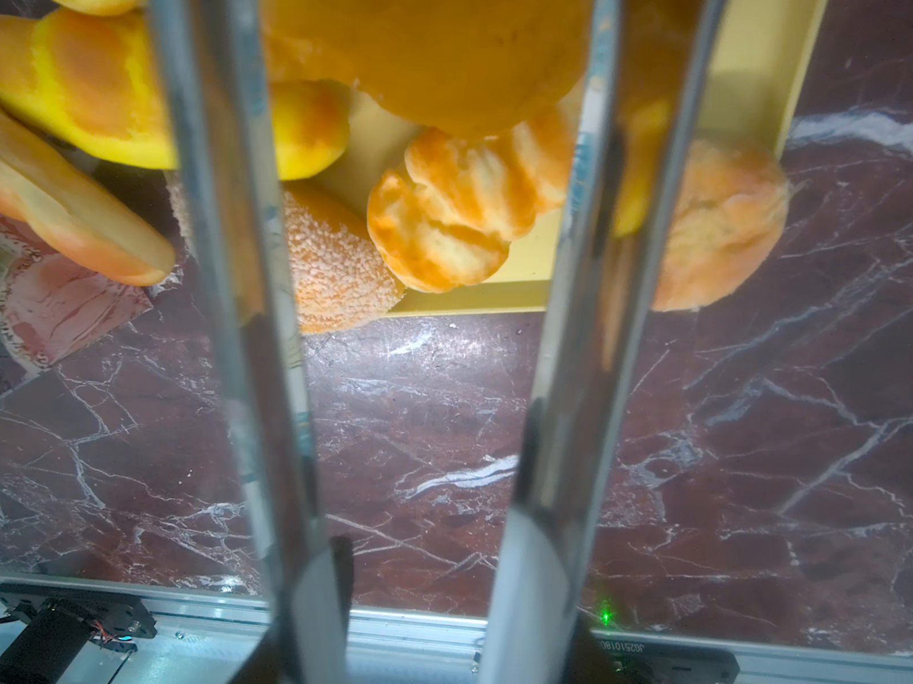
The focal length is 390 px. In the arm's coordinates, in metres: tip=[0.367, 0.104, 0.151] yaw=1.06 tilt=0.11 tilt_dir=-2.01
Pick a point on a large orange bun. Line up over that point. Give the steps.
Large orange bun: at (448, 53)
Spot straight below the gripper: (456, 312)
Offset right in the picture ≈ -0.001 m
Offset up in the picture ≈ 0.102 m
Picture right, in the arm's axes = (cos(yaw), sin(yaw)) = (cos(1.06), sin(1.06)) = (0.489, 0.872)
Picture up, in the arm's axes = (-sin(yaw), cos(yaw)) = (-0.872, 0.489)
Move = offset right * picture right + offset up * picture up = -0.001 * (0.489, 0.872) + 0.102 * (-0.872, 0.489) = (-0.089, 0.049) m
Goal = tip + move = (0.367, 0.104) + (-0.089, 0.049) = (0.278, 0.153) m
Distance to move = sqrt((-0.089)^2 + 0.049^2) = 0.102 m
Lined up already (within 0.02 m)? 0.102 >= 0.02, so no
